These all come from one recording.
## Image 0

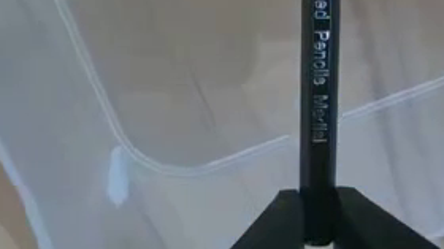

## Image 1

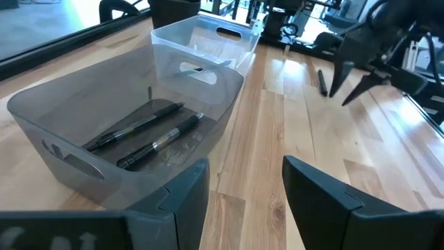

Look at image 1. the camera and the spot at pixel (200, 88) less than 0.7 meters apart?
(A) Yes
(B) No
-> (A)
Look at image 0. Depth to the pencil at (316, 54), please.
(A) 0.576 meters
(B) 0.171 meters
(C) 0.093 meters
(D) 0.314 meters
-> (C)
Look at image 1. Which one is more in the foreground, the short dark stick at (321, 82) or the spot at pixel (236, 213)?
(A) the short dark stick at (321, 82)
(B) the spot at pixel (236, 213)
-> (B)
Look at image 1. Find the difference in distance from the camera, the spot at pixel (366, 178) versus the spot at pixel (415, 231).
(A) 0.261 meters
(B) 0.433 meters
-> (A)
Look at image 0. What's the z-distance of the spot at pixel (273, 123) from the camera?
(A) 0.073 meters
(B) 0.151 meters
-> (B)
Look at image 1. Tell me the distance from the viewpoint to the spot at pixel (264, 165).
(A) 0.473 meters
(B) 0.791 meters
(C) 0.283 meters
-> (C)
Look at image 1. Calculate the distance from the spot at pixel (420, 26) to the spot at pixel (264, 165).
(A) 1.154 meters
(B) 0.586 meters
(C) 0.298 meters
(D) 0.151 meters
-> (C)
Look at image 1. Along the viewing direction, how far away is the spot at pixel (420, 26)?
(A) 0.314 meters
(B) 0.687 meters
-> (A)
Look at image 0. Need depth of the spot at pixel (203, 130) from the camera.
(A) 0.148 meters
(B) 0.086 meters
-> (A)
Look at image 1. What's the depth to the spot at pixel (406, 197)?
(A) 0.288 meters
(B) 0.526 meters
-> (A)
